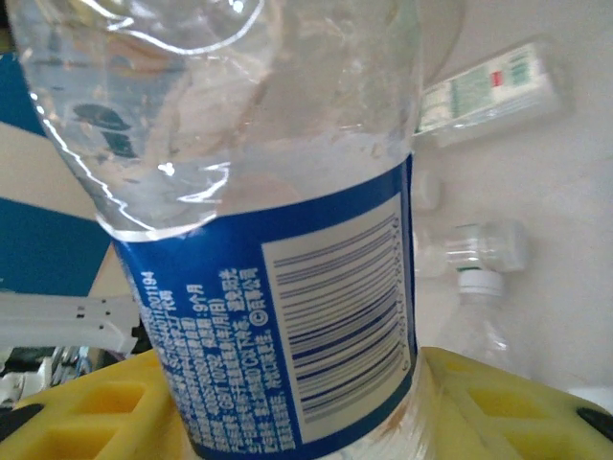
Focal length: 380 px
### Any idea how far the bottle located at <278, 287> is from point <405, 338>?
1.2 inches

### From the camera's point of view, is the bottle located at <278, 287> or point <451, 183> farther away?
point <451, 183>

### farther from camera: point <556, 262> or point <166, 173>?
point <556, 262>

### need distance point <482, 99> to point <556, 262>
5.6 inches

